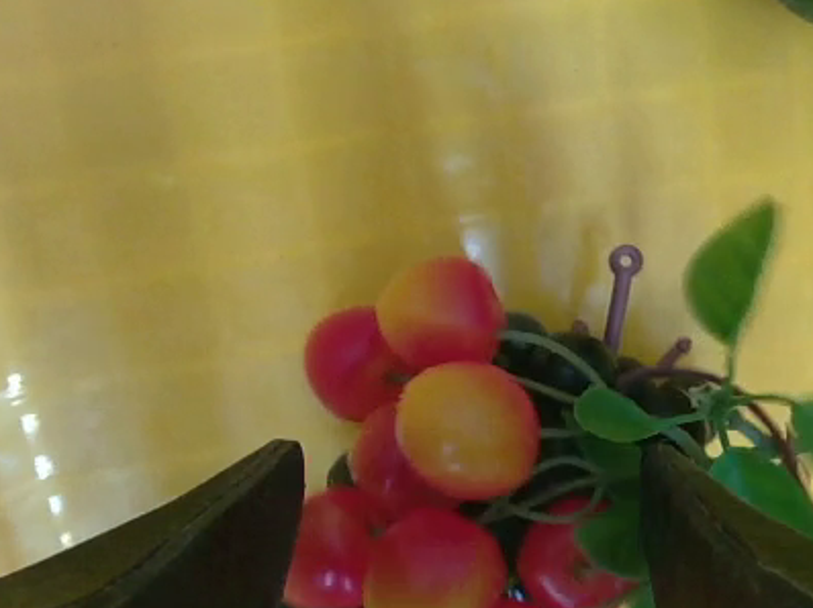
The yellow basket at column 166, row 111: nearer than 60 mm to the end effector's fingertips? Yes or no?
No
